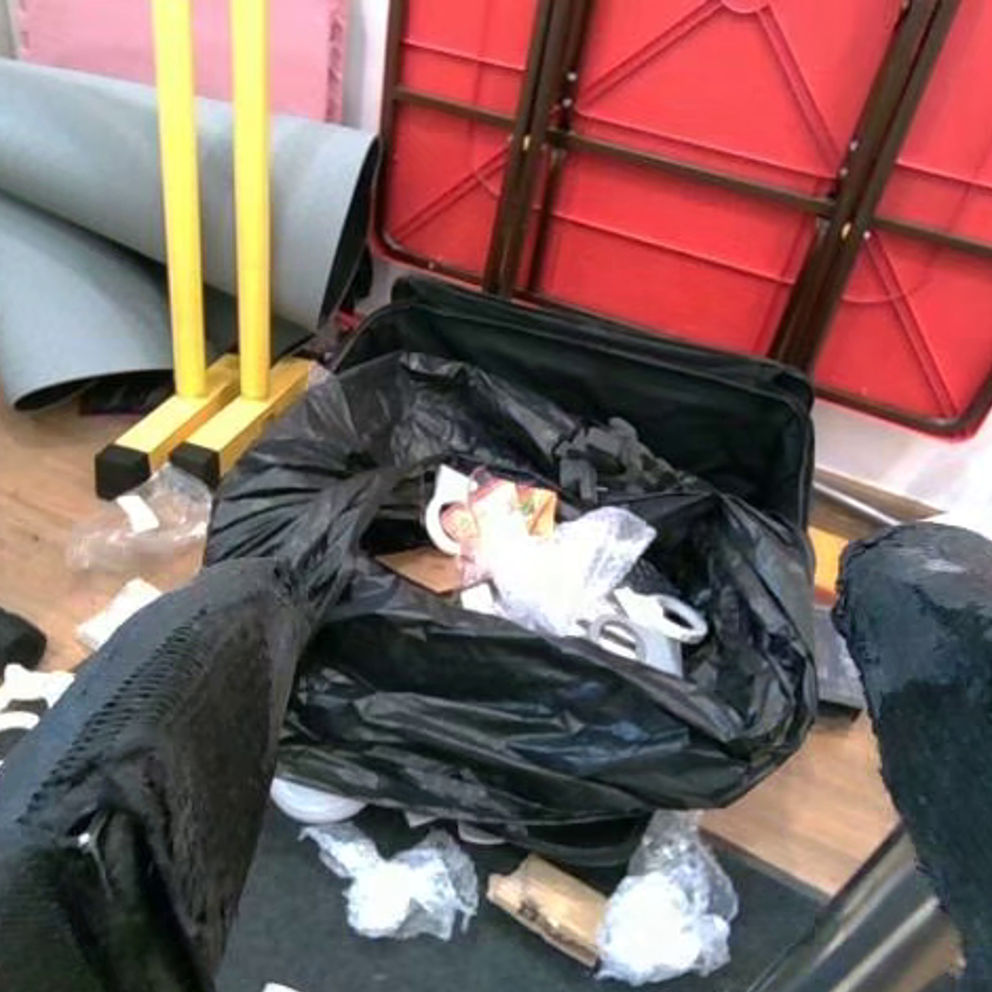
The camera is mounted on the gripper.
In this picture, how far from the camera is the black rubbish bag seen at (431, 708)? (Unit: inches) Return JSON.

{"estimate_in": 28}

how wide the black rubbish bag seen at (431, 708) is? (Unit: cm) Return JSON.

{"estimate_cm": 50}

